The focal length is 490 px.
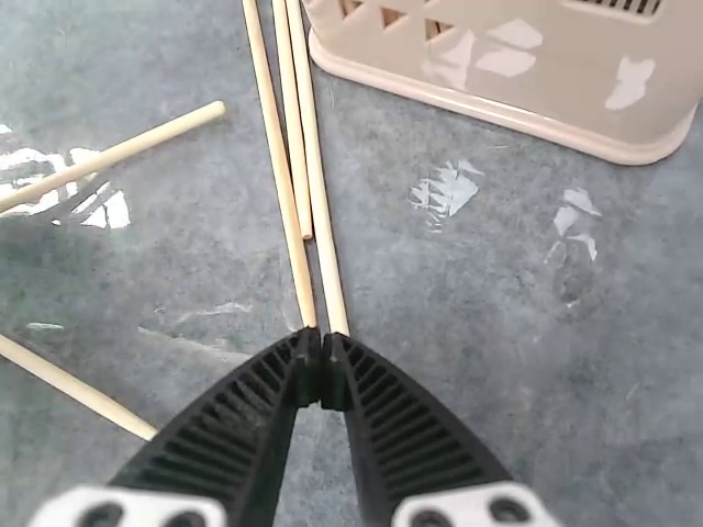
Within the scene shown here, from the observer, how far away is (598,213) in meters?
0.17

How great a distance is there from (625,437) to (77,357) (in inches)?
7.22

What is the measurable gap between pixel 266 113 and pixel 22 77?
0.422 feet

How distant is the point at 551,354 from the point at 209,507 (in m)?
0.12

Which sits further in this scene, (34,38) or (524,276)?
(34,38)

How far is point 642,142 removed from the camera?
0.17m

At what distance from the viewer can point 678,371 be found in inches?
5.87

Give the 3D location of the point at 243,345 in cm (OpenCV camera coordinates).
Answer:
(-4.1, 2.8, 17.2)

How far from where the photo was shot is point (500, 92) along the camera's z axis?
174 mm

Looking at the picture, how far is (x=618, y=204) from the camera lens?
169mm

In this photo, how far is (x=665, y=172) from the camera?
0.17 metres

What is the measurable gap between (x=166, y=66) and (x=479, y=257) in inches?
6.32

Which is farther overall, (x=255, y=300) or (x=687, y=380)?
(x=255, y=300)

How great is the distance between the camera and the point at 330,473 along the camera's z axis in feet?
0.51

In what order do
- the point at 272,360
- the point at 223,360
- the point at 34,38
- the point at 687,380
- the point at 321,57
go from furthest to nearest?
1. the point at 34,38
2. the point at 321,57
3. the point at 223,360
4. the point at 687,380
5. the point at 272,360

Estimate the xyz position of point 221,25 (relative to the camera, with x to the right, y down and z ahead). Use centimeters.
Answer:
(-6.3, -10.7, 22.3)

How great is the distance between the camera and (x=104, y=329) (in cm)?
18.2

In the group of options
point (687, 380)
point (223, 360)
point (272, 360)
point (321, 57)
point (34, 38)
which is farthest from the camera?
point (34, 38)

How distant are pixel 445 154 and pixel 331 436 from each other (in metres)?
0.11

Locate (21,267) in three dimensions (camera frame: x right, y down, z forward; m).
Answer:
(-0.134, 0.001, 0.196)

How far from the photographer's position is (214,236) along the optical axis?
188mm

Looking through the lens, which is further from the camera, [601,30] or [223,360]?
[223,360]

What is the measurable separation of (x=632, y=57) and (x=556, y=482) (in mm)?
122
